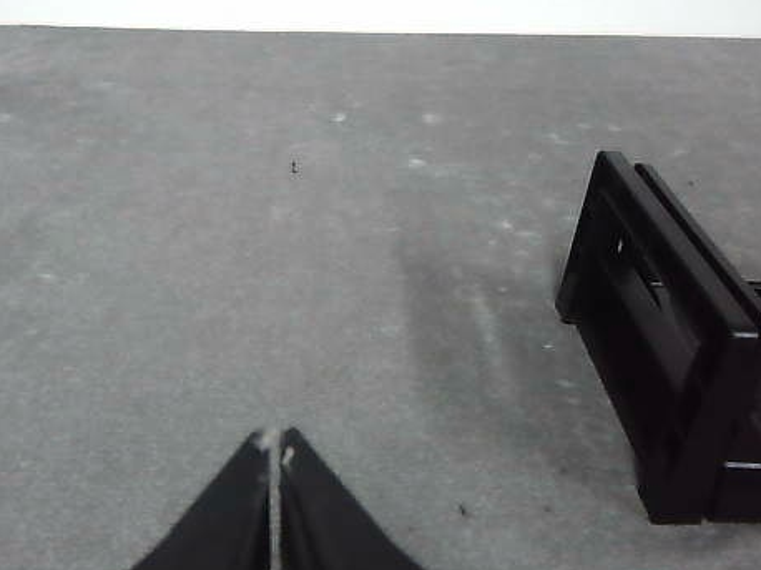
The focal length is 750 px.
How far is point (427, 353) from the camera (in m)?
0.322
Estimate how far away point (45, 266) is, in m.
0.378
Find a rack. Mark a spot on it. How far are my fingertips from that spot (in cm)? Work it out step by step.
Where the fingertips would meet: at (280, 454), depth ≈ 12.3 cm
Rack: at (678, 356), depth ≈ 24.8 cm
Ahead = object depth - fingertip depth = 24.8 - 12.3 = 12.5 cm
Right of the fingertips ≈ 13.1 cm
Down from the fingertips ≈ -0.2 cm
Total distance = √(ahead² + right² + down²) = √(12.5² + 13.1² + (-0.2)²) = 18.1 cm
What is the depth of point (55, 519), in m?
0.253
